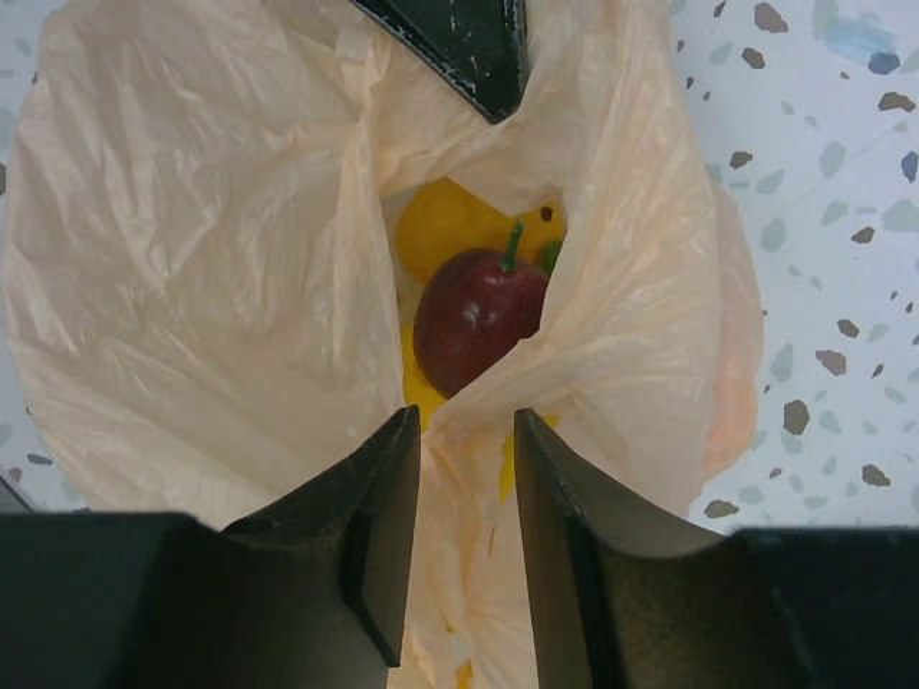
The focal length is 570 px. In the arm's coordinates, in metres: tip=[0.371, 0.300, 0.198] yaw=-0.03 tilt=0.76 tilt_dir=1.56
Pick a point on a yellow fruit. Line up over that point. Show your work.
Yellow fruit: pixel (445, 221)
Going straight down, the gripper lands at: (466, 416)
Offset right in the picture ≈ -0.012 m
Offset up in the picture ≈ 0.064 m
Picture right, in the arm's axes = (cos(yaw), sin(yaw)) = (cos(-0.03), sin(-0.03)) = (1.000, -0.030)
Picture up, in the arm's axes = (-sin(yaw), cos(yaw)) = (0.030, 1.000)
Move = offset right · picture right + offset up · picture up = -0.012 · (1.000, -0.030) + 0.064 · (0.030, 1.000) = (-0.010, 0.064) m
New position = tip + move = (0.371, 0.300) + (-0.010, 0.064) = (0.361, 0.364) m
Distance to move = √((-0.010)² + 0.064²) = 0.065 m
Lined up to begin with (within 0.02 m)? 0.065 ≥ 0.02, so no
